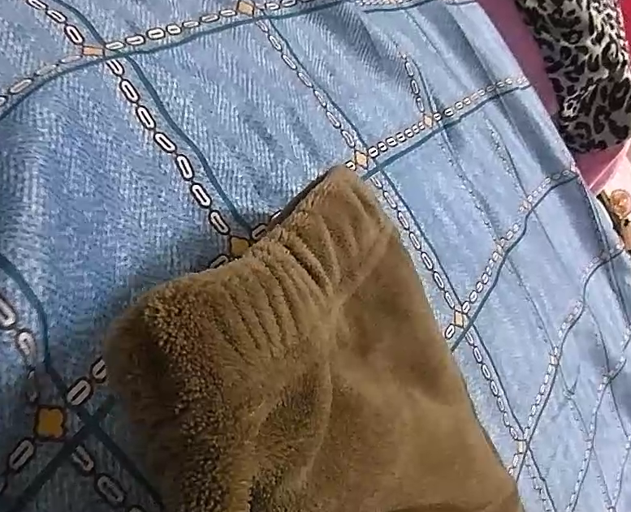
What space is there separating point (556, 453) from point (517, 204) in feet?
0.81

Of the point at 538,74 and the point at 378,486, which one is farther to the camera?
the point at 538,74

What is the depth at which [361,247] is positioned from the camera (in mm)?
191

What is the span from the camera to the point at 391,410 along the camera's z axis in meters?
0.18

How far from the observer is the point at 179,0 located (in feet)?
0.87

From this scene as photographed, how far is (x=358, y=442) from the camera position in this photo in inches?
6.28

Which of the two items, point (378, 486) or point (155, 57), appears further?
point (155, 57)

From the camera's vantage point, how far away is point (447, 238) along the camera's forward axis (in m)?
0.37

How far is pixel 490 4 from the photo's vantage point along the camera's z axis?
2.676ft

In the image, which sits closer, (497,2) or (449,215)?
(449,215)

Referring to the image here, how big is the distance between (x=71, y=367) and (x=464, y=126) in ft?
1.36

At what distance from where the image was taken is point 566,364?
1.557 ft

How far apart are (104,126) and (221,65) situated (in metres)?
0.09

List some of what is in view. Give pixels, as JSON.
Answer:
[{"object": "ribbed waistband", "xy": [285, 281]}, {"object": "brown fleece pants", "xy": [334, 394]}]

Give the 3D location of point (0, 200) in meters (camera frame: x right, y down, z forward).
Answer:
(-0.107, -0.025, 0.150)

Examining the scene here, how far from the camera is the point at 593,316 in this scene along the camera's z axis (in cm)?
55.4

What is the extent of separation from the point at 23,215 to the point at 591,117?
1029 mm

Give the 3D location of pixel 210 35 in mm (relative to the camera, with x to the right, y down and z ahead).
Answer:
(-54, -132, 271)
